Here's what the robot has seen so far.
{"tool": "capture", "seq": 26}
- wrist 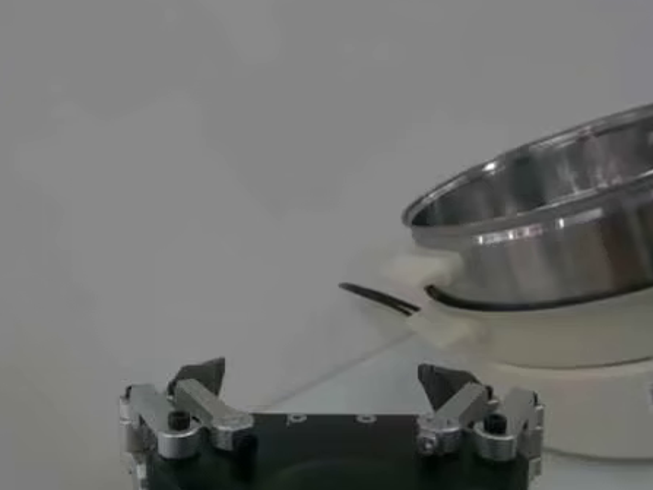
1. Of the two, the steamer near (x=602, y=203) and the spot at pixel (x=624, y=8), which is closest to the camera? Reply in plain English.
That's the steamer near (x=602, y=203).
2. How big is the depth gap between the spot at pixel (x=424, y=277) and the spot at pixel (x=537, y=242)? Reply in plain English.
It's 2.3 in deeper.
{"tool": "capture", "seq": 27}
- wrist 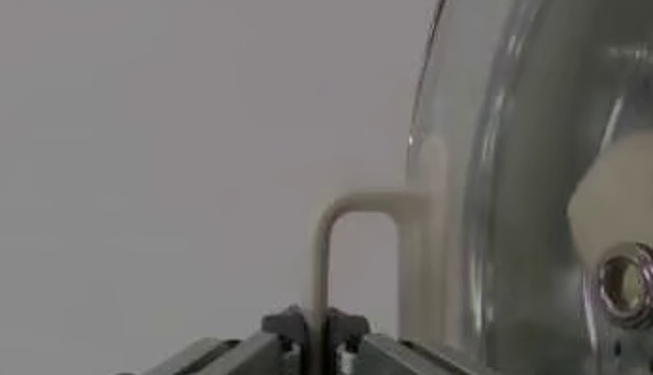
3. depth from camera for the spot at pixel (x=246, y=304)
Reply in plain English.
Somewhere near 17.4 in.
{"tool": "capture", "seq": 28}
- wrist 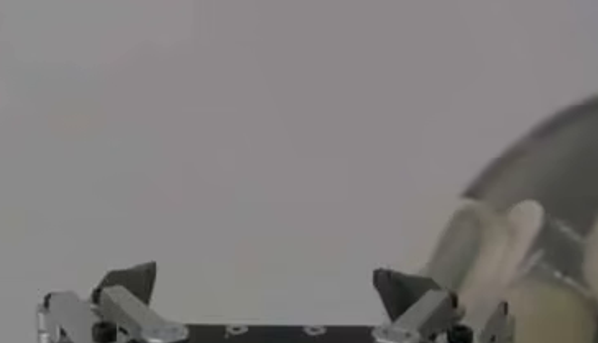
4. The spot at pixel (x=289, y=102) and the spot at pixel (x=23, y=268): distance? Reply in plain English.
Estimated: 11.4 in.
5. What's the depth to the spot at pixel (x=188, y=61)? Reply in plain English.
I'd say 19.6 in.
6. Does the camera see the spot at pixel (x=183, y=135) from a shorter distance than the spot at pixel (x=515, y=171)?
No
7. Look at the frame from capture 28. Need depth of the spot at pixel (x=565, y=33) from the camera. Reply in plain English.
About 22.6 in from the camera.
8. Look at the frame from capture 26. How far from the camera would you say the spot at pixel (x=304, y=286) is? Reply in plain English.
The depth is 26.6 in.
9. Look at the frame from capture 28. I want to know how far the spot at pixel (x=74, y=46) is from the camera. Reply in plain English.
About 18.5 in.
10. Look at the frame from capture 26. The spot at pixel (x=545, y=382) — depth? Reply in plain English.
The camera is 15.2 in from the spot at pixel (x=545, y=382).
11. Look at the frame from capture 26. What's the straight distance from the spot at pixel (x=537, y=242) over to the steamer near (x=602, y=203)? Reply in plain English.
The distance is about 1.8 in.
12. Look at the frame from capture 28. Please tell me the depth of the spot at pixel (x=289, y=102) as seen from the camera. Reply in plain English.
20.6 in, roughly.
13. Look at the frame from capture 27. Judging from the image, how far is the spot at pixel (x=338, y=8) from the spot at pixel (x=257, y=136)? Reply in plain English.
It's about 4.4 in.
